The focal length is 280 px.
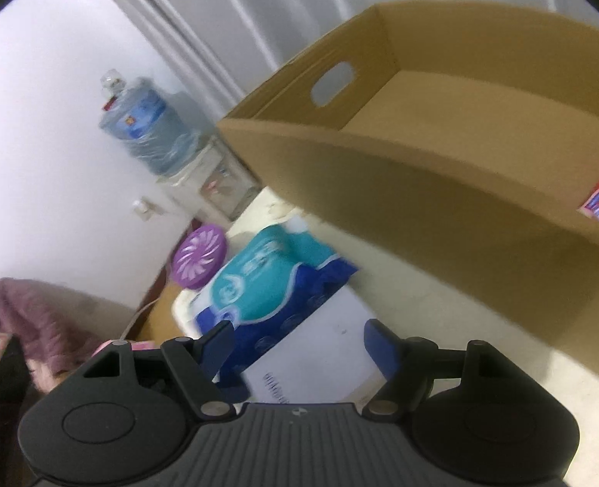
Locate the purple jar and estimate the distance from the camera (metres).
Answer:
(199, 256), 0.261 metres

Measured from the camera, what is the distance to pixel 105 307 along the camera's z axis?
103.1cm

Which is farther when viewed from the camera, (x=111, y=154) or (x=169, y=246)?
(x=169, y=246)

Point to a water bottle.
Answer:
(144,117)

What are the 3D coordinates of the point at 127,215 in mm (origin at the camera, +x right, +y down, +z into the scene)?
(-693, -118, 1001)

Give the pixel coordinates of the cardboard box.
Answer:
(417, 186)

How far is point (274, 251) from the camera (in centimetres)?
19.8

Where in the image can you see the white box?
[321,356]

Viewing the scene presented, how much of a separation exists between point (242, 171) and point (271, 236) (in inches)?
38.15

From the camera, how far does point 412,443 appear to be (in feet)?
0.143

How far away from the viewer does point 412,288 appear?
197mm

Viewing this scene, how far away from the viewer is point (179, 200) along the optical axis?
3.617 feet

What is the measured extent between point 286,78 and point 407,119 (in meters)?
0.141

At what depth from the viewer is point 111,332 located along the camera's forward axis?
108.1cm

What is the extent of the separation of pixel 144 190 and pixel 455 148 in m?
1.101

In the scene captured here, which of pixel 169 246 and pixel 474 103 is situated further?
pixel 169 246

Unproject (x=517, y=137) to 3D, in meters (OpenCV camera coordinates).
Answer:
(0.216, -0.107, 0.207)

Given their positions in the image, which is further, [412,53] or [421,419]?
[412,53]

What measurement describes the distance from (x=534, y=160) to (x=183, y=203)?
1.164 m

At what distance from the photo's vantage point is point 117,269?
3.400 feet

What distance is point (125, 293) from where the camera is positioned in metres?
1.094

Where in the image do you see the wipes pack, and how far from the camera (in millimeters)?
(263, 286), 188 millimeters
